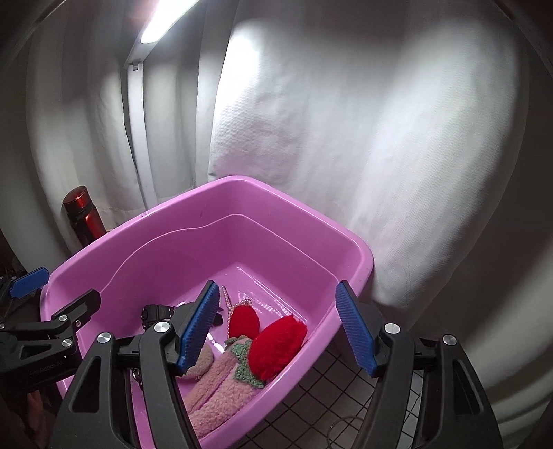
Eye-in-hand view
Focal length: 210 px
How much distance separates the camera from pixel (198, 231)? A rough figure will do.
0.32 m, roughly.
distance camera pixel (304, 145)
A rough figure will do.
I'd say 0.28 m.
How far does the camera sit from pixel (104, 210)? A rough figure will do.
0.41 m or so.
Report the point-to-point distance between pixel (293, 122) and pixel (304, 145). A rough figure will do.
Looks like 0.04 m.
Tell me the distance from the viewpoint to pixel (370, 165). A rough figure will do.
That's 0.23 m.
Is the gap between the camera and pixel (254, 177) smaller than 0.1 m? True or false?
false
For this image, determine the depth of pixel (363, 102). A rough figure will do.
Roughly 0.21 m.
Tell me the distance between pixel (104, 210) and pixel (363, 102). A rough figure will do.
approx 0.59 m
